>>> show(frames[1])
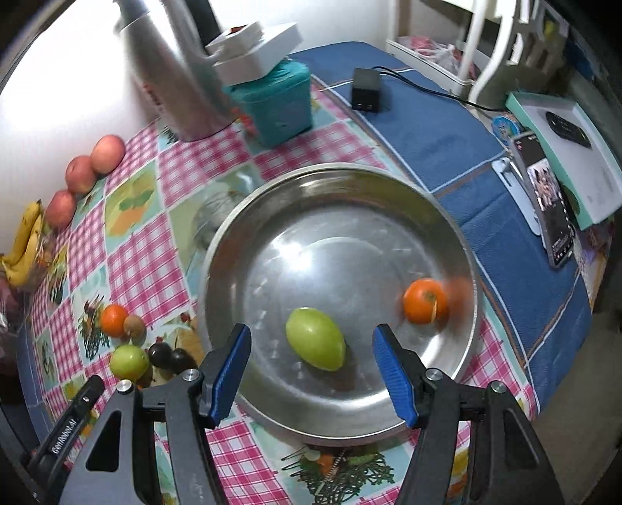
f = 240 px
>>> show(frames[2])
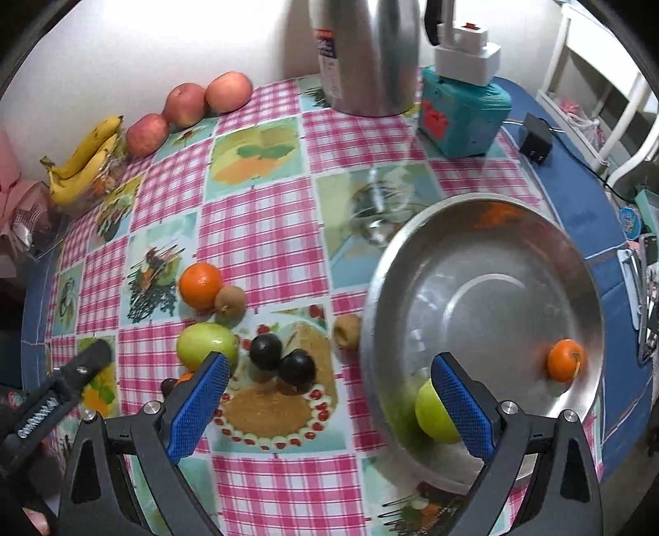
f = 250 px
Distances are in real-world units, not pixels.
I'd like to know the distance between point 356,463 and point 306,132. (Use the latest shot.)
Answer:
approximately 33.2 cm
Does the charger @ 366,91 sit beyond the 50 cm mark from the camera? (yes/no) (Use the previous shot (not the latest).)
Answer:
no
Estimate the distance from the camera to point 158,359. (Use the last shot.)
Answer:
approximately 19.7 cm
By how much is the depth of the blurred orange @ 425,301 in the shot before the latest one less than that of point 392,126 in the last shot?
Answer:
8.5 cm
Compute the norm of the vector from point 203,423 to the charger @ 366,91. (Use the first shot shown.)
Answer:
approximately 33.1 cm
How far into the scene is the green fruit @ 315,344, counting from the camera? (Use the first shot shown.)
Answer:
approximately 16.0 cm
